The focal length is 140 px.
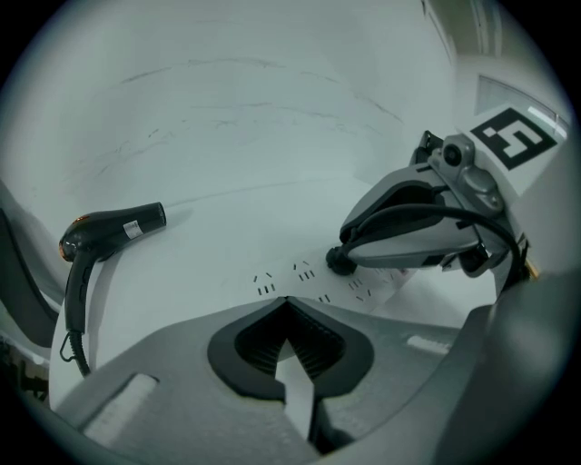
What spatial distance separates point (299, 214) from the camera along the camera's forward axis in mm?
268

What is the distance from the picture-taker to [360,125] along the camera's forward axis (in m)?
0.389

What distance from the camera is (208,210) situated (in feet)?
0.863

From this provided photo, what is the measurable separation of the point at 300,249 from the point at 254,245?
0.068 m

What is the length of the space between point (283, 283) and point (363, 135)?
0.581m

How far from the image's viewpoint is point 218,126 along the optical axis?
0.768 feet

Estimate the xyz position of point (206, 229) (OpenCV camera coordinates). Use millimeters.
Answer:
(-144, -3, 217)

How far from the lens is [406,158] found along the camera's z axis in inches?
25.97

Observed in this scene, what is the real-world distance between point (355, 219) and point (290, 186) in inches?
11.46

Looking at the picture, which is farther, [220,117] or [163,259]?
[220,117]

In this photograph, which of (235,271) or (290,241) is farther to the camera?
(290,241)

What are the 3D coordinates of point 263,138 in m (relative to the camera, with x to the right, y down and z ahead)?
(-0.063, -0.226, 0.295)

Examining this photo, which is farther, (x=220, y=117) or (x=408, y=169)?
(x=220, y=117)

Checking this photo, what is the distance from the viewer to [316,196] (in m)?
0.337

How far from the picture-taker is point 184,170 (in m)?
0.250

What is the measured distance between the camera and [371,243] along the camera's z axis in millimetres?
94

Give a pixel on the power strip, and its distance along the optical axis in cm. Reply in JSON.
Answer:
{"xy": [304, 278], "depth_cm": 13.6}

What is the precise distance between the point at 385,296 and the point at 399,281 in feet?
0.085
